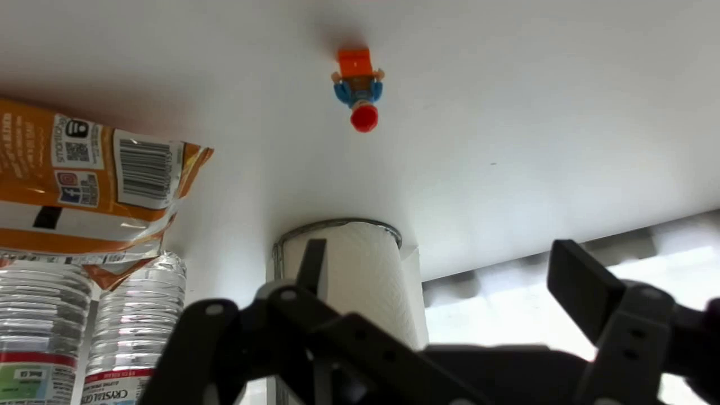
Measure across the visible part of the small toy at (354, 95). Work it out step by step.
True span ≈ 3.6 cm
Opposite edges: (351, 121), (362, 49)
Span in the image = √((362 − 351)² + (121 − 49)²) = 73 px
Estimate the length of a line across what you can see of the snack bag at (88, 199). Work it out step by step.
True span ≈ 7.1 cm
Opposite edges: (73, 263), (106, 126)
Span in the image = √((106 − 73)² + (263 − 126)²) = 141 px
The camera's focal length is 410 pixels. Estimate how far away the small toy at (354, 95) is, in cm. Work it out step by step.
Depth = focal length × true span ÷ span in the image = 410 × 3.6 ÷ 73 = 20.2 cm
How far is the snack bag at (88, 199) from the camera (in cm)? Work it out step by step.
Depth = focal length × true span ÷ span in the image = 410 × 7.1 ÷ 141 = 20.6 cm
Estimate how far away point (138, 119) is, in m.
0.22
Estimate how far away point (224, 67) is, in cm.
19.9
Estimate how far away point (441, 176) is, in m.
0.31
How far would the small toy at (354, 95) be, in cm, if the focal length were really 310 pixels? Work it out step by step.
Depth = focal length × true span ÷ span in the image = 310 × 3.6 ÷ 73 = 15.3 cm
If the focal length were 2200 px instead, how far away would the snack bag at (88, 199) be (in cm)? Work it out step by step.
Depth = focal length × true span ÷ span in the image = 2200 × 7.1 ÷ 141 = 110.8 cm
